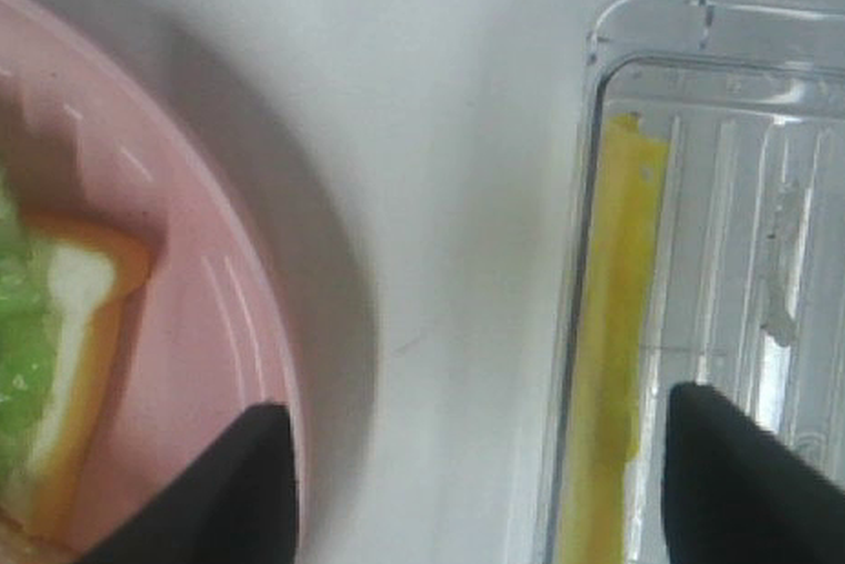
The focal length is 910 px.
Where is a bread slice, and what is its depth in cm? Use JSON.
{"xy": [101, 265], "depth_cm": 19.2}
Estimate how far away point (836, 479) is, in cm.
22.0
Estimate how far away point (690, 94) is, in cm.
20.9
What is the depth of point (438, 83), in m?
0.210
